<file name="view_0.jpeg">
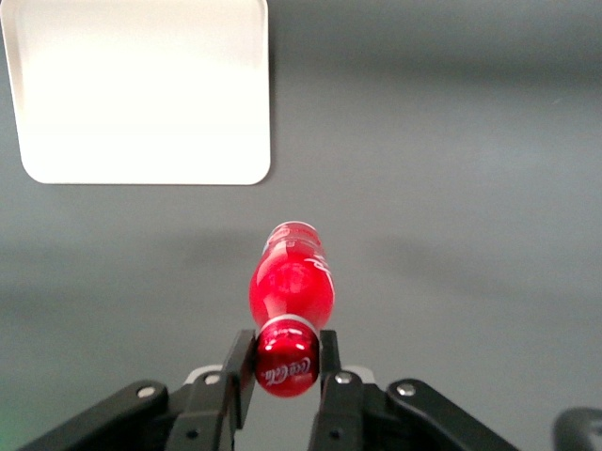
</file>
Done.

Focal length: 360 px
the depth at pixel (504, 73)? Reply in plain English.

The camera is 0.470m from pixel (504, 73).

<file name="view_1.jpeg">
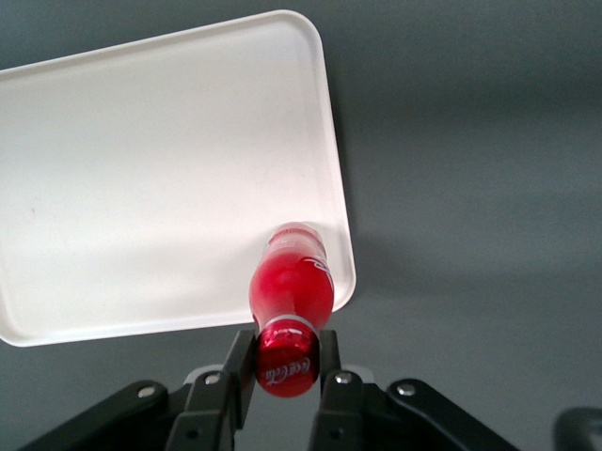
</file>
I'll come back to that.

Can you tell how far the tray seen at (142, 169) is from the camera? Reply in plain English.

Roughly 0.326m.

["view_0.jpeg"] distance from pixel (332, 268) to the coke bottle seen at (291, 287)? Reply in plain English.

It comes to 0.368m.

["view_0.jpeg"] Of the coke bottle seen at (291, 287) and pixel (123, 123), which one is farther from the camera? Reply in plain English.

Pixel (123, 123) sits farther back.

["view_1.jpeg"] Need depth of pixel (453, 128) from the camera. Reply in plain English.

I'd say 0.301m.

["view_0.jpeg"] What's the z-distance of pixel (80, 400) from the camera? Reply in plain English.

About 0.596m from the camera.

